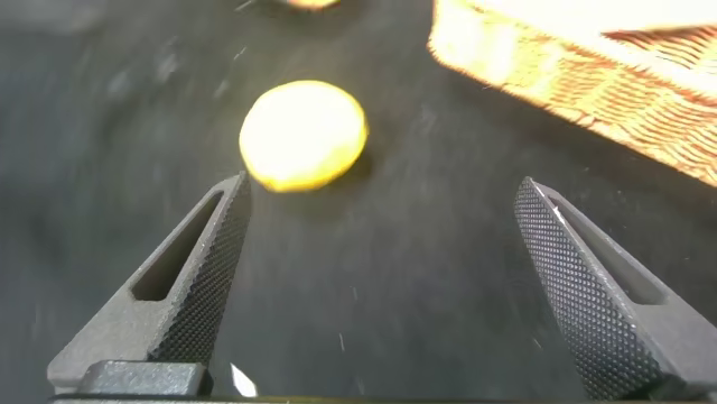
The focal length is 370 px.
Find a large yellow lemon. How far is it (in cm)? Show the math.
Pixel: (303, 135)
Edges: (243, 155), (363, 115)
Span in pixels = sqrt((363 - 243)^2 + (155 - 115)^2) = 126 px
Actual span ≈ 8.3 cm
Depth = focal length * actual span / span in pixels = 370 * 8.3 / 126 = 24.4 cm
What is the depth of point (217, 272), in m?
0.10
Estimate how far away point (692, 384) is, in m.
0.06
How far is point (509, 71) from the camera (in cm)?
24.5
